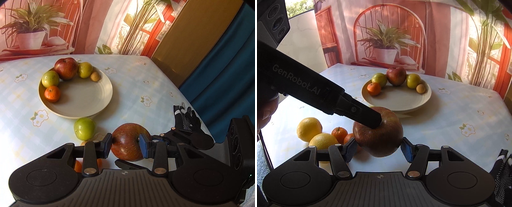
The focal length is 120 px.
shallower of the cream plate at column 89, row 109 and the big red apple at column 127, row 143: the big red apple
more distant: the black dotted glove at column 186, row 117 or the mandarin at column 52, row 94: the black dotted glove
nearer the camera, the small brown fruit at column 95, row 76 or the green apple at column 84, row 128: the green apple
depth at the surface at column 157, row 37: 624 millimetres
the surface at column 179, row 66 or the surface at column 64, row 66 in front: the surface at column 64, row 66
far object the surface at column 148, row 7 vs the surface at column 86, row 127: the surface at column 148, row 7
the surface at column 174, row 107 depth estimate: 399 millimetres
the surface at column 102, row 159 camera range: 224 millimetres
